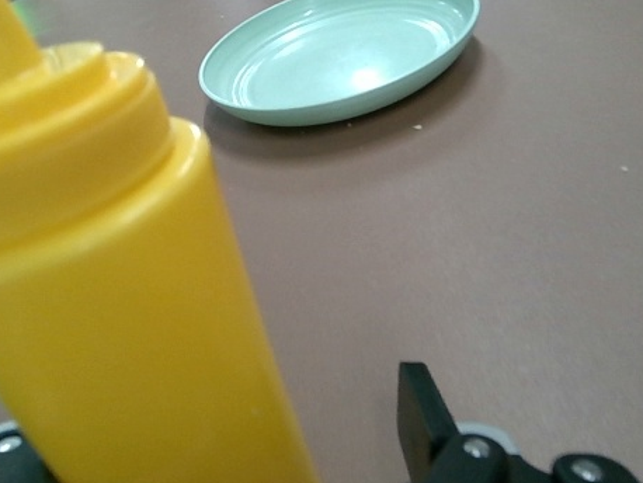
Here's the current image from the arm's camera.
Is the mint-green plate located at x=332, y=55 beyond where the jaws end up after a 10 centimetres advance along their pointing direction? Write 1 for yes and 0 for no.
1
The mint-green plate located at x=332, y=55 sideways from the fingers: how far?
Right: 3.7 centimetres.
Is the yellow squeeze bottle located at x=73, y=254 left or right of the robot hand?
Left.
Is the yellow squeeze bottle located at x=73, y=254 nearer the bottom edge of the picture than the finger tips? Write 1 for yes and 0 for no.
0.
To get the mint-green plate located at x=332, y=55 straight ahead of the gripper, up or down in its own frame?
Up.
